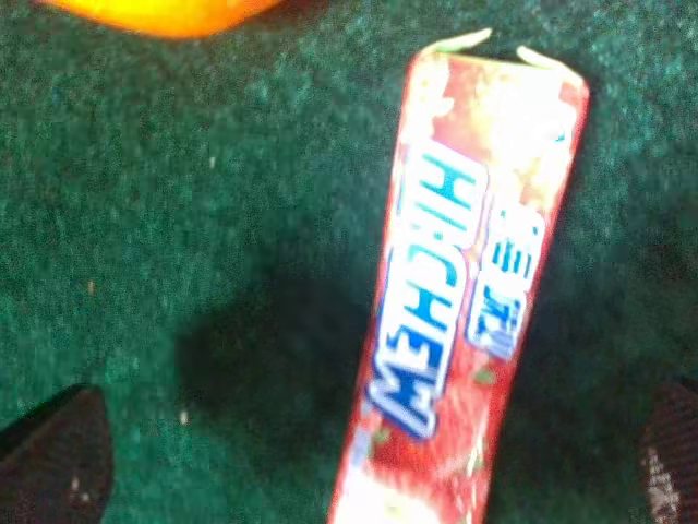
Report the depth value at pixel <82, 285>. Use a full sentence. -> The scene depth at pixel <82, 285> is 14.3cm.
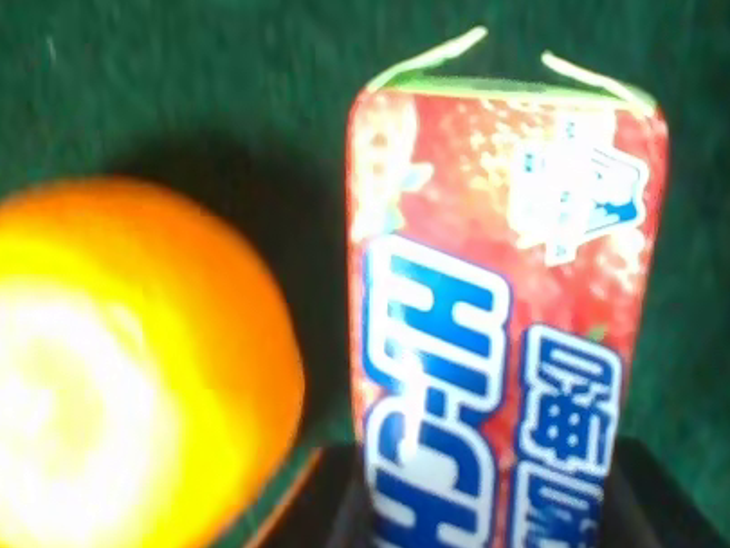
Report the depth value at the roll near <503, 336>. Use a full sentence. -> The scene depth at the roll near <503, 336> is 10.1cm.
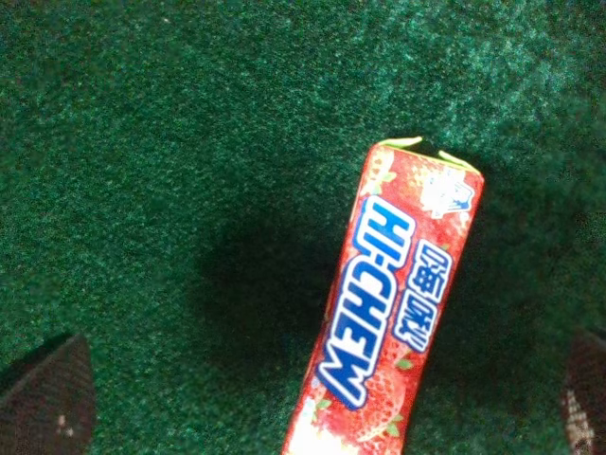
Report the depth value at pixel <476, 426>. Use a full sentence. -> The scene depth at pixel <476, 426> is 15.3cm.
